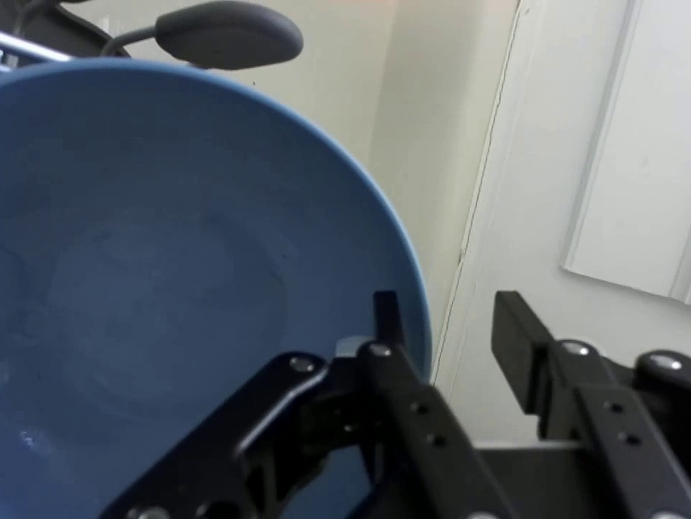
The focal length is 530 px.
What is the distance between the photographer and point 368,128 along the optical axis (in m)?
0.420

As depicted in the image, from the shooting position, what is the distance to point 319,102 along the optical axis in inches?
14.73

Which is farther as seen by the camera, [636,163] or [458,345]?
[458,345]

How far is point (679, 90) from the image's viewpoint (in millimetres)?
300

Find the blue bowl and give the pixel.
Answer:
[135, 238]

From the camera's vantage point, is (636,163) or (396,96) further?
(396,96)

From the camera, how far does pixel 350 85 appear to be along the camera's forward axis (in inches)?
15.43

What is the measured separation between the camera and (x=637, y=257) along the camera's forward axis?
319mm

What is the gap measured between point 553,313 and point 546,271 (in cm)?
2.9

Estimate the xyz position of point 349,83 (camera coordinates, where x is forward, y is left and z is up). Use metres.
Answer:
(0.390, -0.003, 0.130)

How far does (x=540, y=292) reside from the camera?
363 mm

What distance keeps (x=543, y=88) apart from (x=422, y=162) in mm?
99

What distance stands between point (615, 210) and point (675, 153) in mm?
45

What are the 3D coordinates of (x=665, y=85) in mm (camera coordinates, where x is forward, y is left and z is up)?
(305, -186, 101)

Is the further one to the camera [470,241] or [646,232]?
[470,241]

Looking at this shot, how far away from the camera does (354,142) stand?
1.347 feet

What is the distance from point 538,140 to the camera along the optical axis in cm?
35.6

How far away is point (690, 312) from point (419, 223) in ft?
0.620
